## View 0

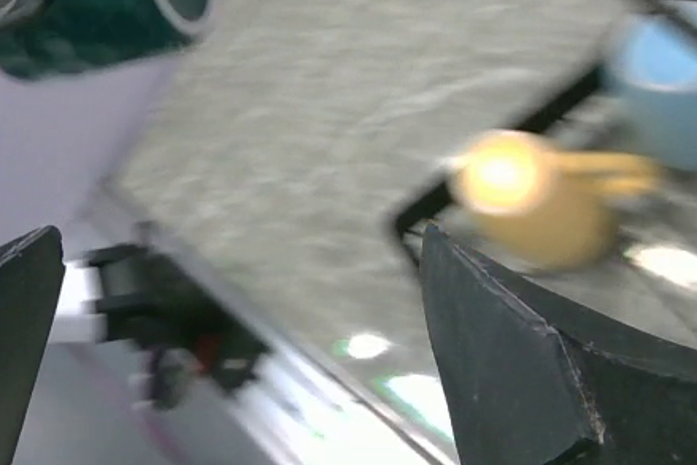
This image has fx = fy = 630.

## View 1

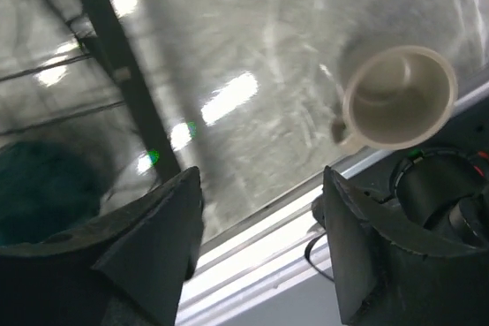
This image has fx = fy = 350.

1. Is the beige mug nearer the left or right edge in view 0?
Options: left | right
right
